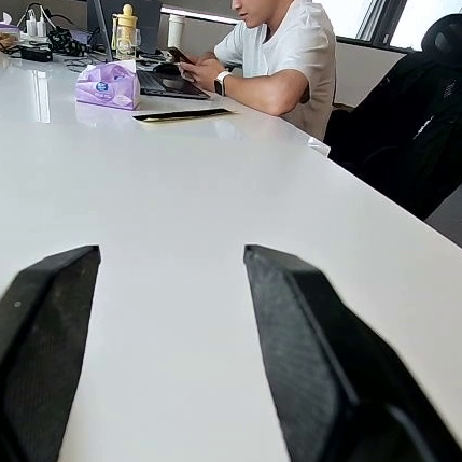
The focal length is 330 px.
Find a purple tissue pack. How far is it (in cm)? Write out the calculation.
Position in the image: (109, 85)
Edge pixels: (77, 85), (139, 85)
Size in pixels = 139 - 77 = 62 px
Physical size ~ 11.9 cm
Distance from the camera = focal length * physical size / size in pixels = 330 * 11.9 / 62 = 63.3 cm
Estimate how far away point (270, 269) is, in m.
0.081
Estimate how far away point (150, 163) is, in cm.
42.0
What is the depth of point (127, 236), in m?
0.277
